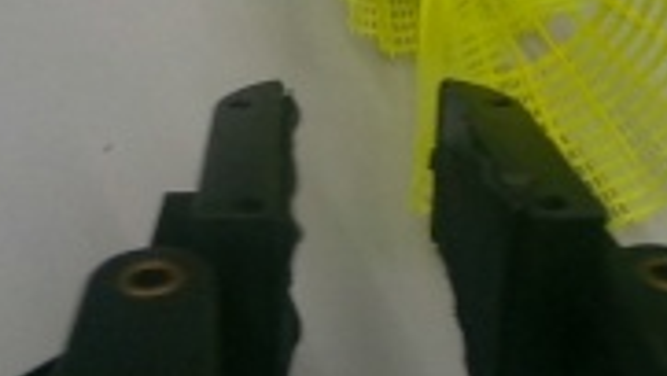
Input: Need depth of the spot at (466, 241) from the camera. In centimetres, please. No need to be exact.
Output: 9 centimetres
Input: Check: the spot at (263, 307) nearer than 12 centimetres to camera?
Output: yes
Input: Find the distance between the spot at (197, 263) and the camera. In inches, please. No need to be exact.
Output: 3 inches
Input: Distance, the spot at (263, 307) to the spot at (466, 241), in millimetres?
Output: 25 millimetres
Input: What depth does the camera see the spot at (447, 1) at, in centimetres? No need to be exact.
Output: 12 centimetres
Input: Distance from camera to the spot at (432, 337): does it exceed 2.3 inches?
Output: yes
